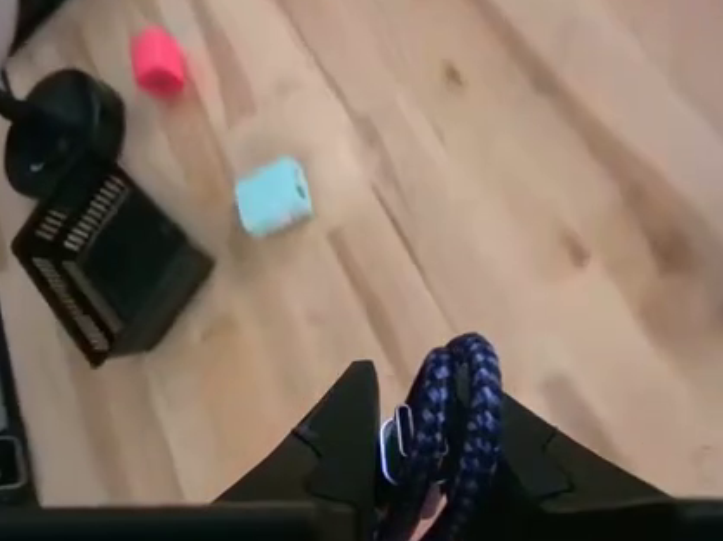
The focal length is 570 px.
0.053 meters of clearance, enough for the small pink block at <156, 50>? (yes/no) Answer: yes
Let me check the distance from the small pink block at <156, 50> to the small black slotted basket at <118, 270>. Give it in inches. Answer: 7.0 inches
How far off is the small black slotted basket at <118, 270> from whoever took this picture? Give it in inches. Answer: 17.9 inches
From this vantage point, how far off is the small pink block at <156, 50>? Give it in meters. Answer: 0.446 meters
